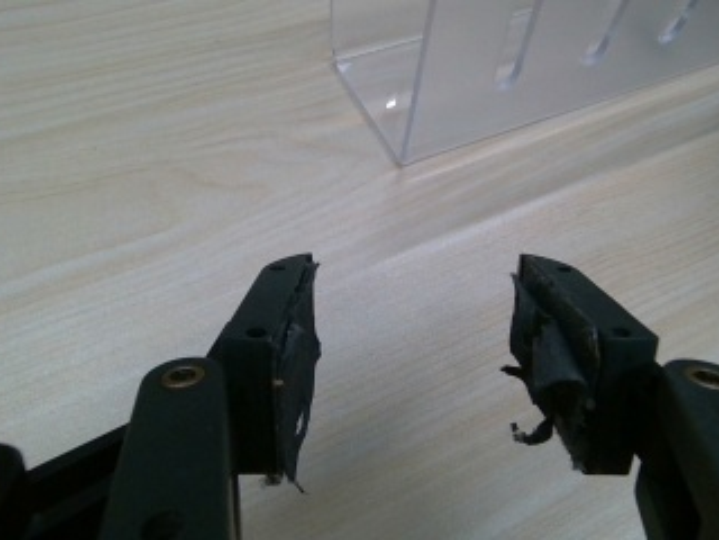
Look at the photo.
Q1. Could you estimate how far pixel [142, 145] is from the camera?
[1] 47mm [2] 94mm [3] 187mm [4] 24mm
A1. [3]

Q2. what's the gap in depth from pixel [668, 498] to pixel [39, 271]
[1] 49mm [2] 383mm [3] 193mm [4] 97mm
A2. [4]

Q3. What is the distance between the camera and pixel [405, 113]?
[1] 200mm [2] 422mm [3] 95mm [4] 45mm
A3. [1]

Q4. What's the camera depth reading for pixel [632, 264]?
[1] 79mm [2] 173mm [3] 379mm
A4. [2]

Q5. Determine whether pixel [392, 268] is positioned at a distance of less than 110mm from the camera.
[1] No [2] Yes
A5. [1]

